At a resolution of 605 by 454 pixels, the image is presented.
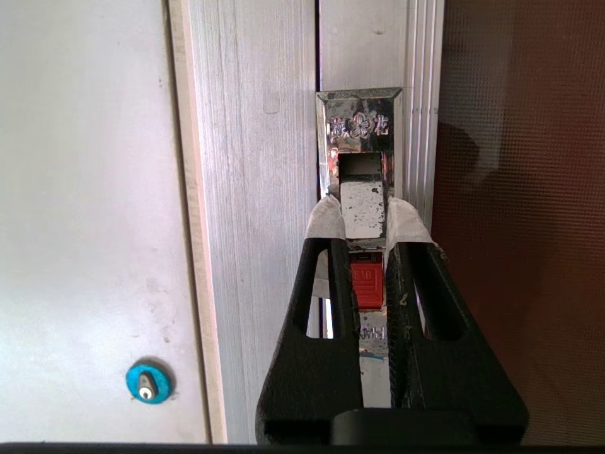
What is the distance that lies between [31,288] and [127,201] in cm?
14.6

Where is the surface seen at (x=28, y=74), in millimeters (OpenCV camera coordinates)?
(-221, -124, 345)

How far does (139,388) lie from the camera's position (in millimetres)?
411

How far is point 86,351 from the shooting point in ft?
1.383

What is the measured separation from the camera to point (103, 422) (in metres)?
0.444

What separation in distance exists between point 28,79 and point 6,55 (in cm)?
2.2

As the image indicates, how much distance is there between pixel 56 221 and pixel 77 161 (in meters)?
0.064

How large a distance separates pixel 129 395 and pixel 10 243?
0.187 metres

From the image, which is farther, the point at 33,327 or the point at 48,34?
the point at 33,327

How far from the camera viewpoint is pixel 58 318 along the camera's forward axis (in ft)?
1.366

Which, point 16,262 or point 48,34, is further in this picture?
point 16,262

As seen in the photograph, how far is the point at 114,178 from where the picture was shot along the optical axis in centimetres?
36.1

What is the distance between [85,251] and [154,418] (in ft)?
0.604

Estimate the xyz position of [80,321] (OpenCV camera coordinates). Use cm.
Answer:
(-21.6, 9.2, 41.3)

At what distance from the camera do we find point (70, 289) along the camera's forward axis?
0.404 meters

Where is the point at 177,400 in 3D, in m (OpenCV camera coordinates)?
(-0.122, 0.171, 0.409)

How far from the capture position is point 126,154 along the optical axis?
0.351 meters

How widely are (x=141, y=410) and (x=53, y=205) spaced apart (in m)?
0.221

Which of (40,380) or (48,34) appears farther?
(40,380)

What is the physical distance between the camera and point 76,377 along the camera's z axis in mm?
433

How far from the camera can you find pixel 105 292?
1.291 feet
